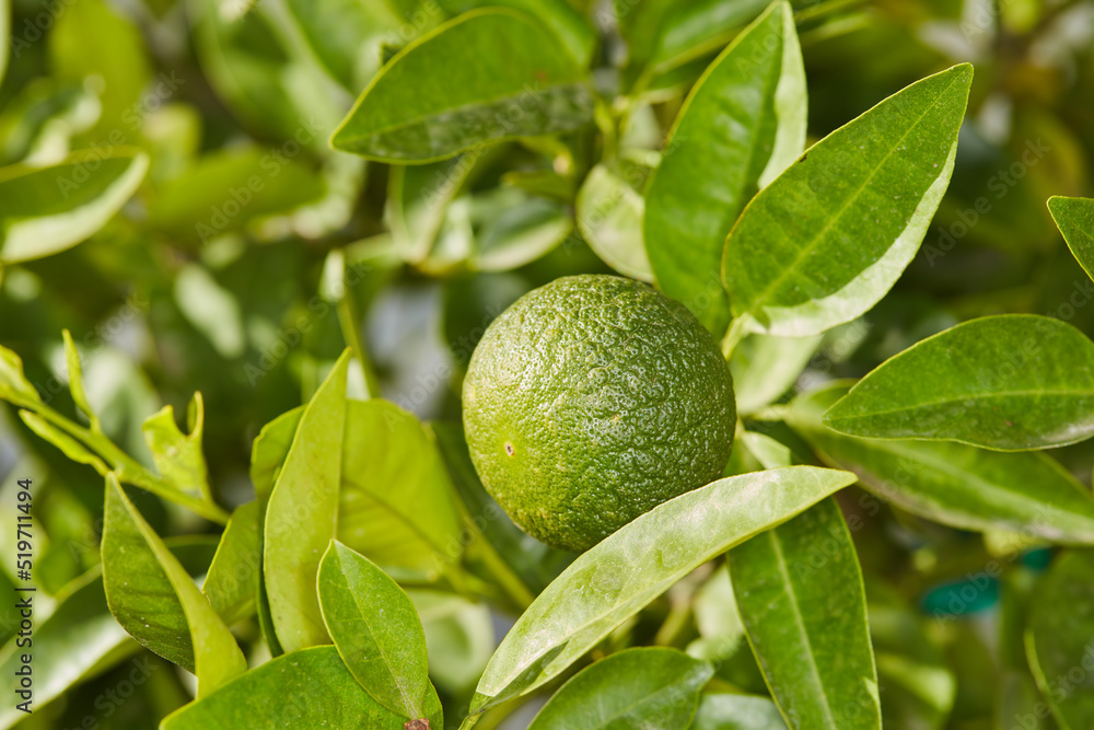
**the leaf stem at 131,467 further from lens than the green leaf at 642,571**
Yes.

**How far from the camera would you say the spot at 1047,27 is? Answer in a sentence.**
The spot at 1047,27 sits about 36.2cm away.

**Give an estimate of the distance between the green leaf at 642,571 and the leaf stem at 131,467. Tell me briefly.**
Looks like 11.7cm.

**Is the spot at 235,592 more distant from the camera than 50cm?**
No.

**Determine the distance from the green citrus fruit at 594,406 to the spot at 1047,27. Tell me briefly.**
Somewhere around 24.5cm.

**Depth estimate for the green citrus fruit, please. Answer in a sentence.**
I'd estimate 21.2cm.

